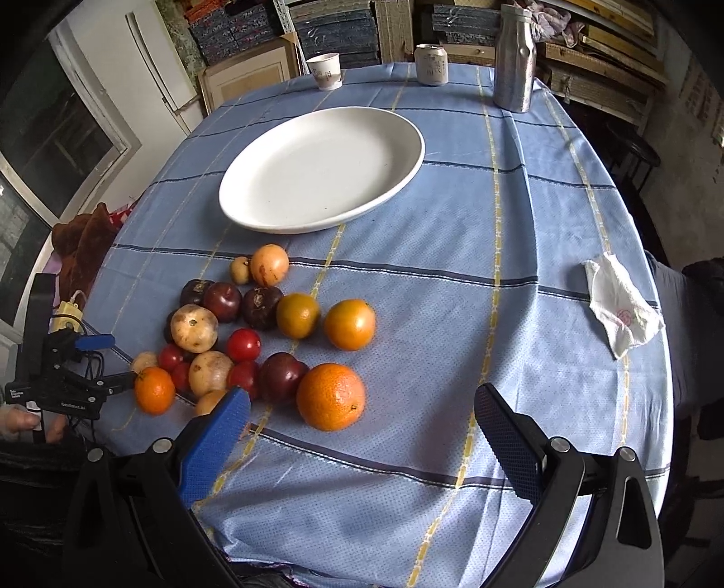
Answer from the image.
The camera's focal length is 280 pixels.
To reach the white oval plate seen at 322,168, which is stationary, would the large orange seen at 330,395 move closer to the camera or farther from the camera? farther
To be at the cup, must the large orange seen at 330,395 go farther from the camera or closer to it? farther
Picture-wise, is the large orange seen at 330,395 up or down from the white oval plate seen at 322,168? down
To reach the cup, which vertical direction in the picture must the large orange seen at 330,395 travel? up
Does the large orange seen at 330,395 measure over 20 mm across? yep
